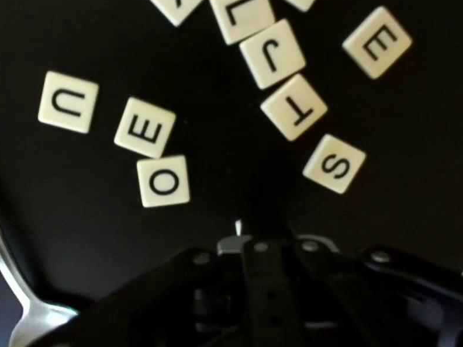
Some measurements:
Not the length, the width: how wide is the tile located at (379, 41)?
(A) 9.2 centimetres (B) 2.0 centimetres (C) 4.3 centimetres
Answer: (B)
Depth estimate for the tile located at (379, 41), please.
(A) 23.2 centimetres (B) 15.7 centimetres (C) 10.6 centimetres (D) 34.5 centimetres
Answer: (B)
